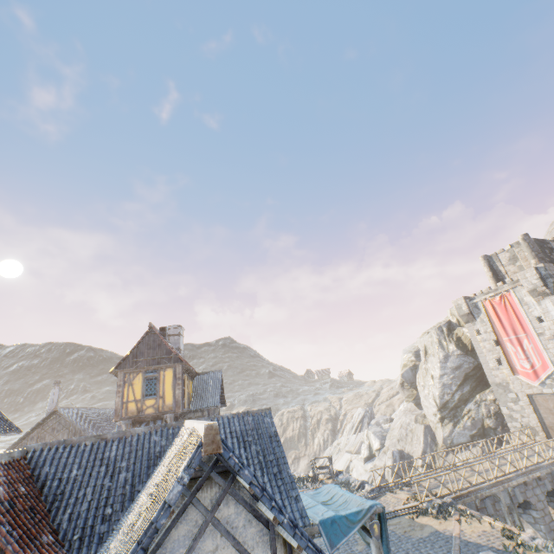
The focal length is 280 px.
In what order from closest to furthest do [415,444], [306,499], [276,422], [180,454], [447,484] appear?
[180,454] < [306,499] < [447,484] < [415,444] < [276,422]

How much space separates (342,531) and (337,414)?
69059 mm

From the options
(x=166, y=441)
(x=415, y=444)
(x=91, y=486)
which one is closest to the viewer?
(x=91, y=486)

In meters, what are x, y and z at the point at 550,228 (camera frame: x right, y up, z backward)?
(77.39, 13.57, -78.25)

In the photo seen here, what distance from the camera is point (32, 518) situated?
6.45m

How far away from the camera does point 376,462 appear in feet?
135

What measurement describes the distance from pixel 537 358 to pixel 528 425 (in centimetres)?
660

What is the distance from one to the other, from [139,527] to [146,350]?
59.7ft

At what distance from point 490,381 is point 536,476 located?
12.3m

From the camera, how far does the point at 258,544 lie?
371 centimetres

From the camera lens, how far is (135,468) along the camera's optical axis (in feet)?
27.3

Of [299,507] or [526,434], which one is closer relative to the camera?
[299,507]

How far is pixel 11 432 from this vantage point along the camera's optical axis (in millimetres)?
12930

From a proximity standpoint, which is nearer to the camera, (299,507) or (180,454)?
(180,454)

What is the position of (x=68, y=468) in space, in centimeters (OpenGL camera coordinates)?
(-604, -556, -803)

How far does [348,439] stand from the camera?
171 feet

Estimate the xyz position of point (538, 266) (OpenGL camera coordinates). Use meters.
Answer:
(24.40, 1.01, -25.81)

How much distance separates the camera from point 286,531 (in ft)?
11.8

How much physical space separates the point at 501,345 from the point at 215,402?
28948 mm

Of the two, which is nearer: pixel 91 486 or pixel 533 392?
pixel 91 486

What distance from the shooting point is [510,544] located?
1145cm

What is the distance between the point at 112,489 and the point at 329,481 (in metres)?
21.3

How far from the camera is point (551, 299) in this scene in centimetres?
2484
